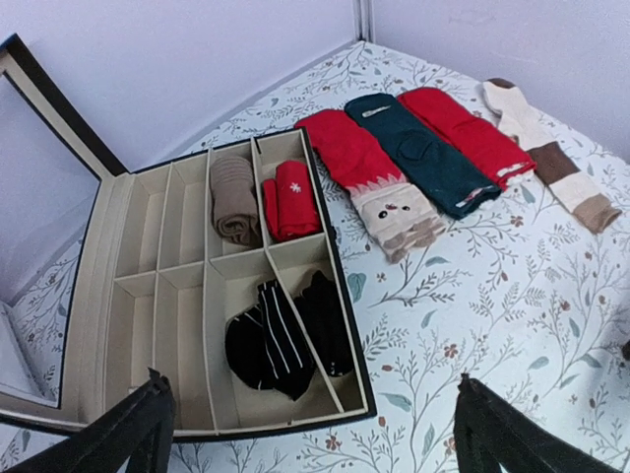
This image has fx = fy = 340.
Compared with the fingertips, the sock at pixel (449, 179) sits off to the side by 0.165 m right.
